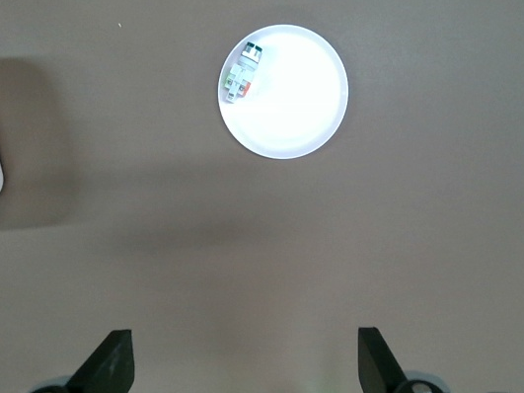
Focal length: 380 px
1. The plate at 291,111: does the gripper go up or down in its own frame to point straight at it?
Up.
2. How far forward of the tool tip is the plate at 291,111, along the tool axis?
Roughly 41.5cm.
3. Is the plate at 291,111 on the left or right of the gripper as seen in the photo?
right
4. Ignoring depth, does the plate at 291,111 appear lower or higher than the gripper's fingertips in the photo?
Higher.
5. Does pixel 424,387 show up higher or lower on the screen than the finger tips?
Lower.
